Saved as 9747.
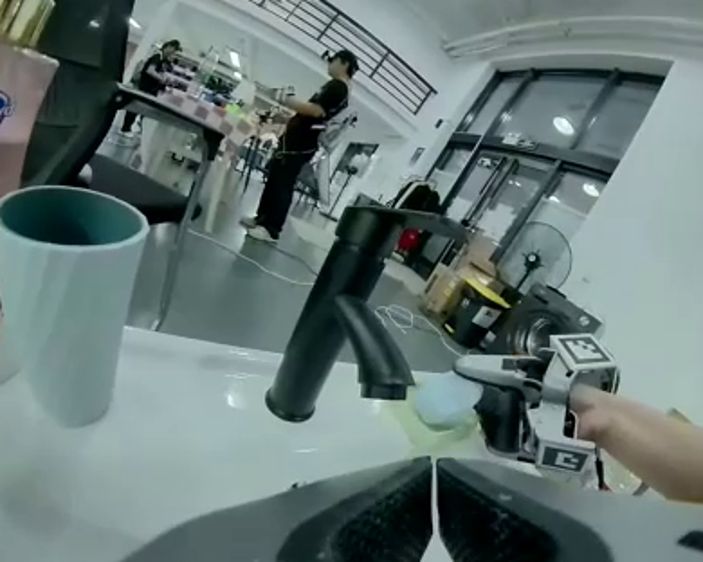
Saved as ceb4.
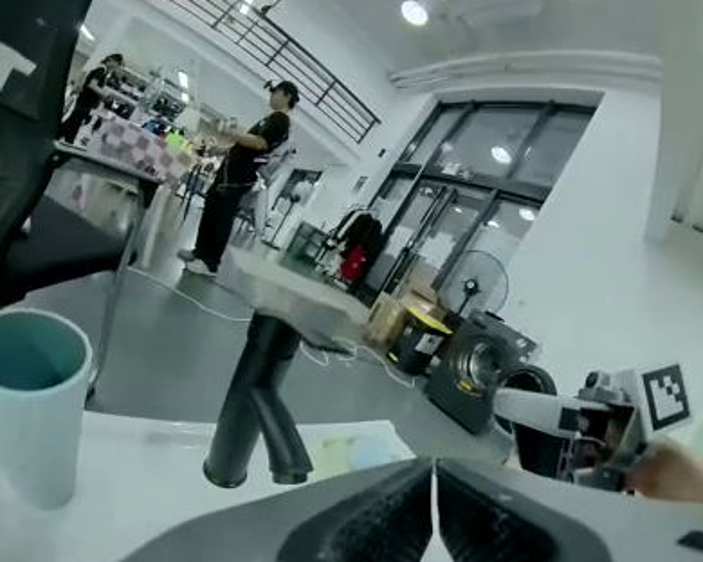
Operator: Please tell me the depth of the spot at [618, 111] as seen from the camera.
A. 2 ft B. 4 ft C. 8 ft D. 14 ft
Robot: C. 8 ft
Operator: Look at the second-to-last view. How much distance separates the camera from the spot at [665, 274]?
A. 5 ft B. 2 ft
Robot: A. 5 ft
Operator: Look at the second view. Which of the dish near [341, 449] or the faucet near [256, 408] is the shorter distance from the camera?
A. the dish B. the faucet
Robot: B. the faucet
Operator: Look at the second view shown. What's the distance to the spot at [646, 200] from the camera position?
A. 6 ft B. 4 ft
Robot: A. 6 ft
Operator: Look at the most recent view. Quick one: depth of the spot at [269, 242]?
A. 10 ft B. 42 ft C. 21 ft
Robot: C. 21 ft
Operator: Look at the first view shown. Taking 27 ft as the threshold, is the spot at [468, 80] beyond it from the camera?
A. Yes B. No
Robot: B. No
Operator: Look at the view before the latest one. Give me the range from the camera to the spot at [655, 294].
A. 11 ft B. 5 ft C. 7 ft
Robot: B. 5 ft
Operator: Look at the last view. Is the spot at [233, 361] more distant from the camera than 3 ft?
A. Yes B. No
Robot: A. Yes
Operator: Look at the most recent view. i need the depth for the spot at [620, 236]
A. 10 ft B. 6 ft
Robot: B. 6 ft
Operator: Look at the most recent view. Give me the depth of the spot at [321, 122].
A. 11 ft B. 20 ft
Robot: B. 20 ft
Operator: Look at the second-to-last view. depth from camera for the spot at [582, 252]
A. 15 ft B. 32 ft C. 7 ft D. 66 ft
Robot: C. 7 ft
